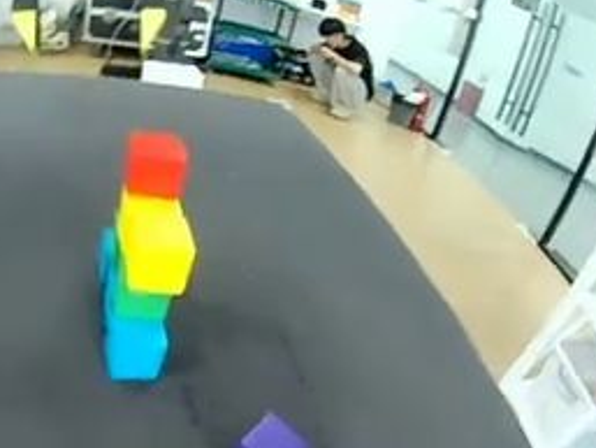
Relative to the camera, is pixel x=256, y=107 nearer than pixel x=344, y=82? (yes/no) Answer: yes
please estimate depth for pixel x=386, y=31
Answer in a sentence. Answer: I'd say 17 feet.
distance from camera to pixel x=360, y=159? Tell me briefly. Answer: 11 feet or so.
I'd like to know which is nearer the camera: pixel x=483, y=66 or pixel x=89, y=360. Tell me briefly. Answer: Pixel x=89, y=360, it seems.
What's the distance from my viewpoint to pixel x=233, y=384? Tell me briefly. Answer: 1 foot from the camera.
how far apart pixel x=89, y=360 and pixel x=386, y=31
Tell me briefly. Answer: Roughly 18 feet in a straight line.
